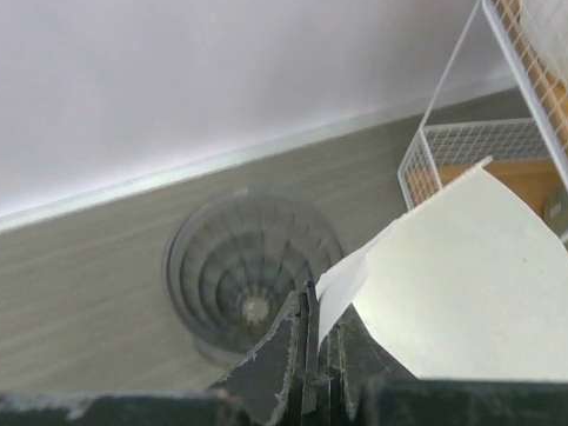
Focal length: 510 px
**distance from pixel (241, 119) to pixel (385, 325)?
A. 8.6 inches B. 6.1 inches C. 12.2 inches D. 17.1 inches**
D

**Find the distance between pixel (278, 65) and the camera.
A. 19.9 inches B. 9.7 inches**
A

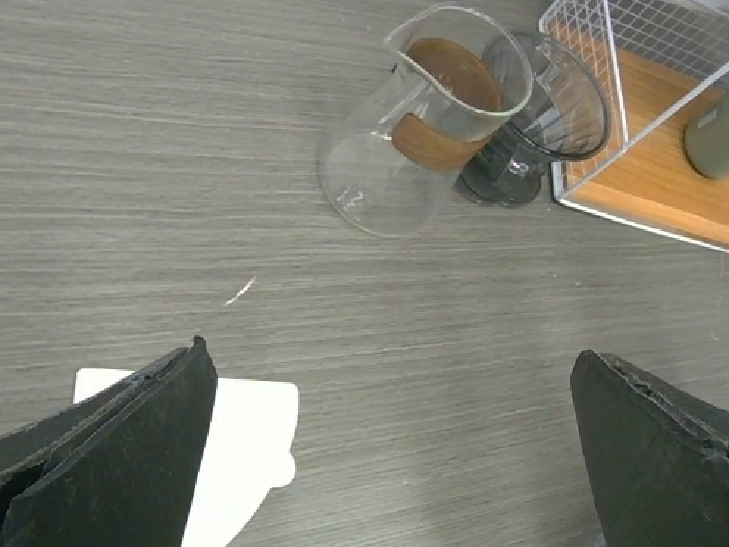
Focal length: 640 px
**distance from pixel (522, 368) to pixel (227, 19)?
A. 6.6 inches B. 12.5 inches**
B

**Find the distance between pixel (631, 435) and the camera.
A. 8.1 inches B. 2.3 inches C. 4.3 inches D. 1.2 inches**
C

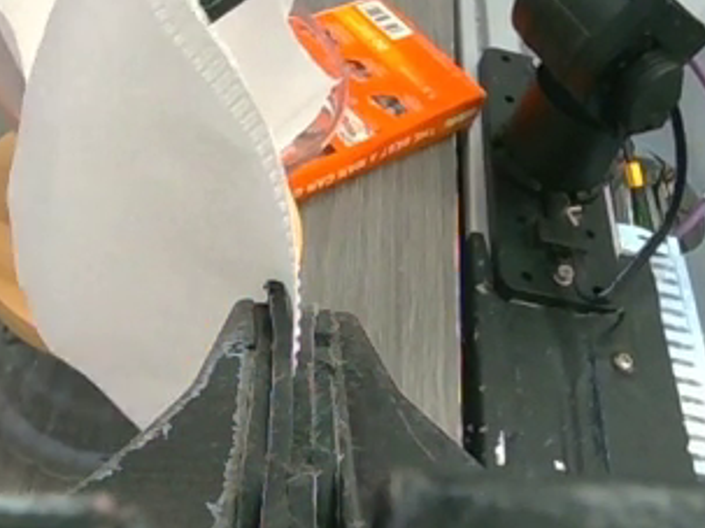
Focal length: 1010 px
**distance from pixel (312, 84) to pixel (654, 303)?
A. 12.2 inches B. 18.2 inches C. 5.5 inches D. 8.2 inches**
A

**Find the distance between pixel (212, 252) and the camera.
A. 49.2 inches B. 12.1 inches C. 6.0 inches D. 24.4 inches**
C

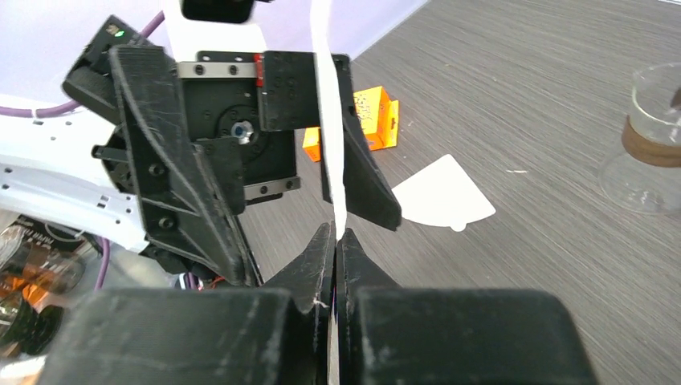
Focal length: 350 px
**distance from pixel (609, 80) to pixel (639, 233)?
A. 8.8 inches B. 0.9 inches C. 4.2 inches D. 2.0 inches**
A

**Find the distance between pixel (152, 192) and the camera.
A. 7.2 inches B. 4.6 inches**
A

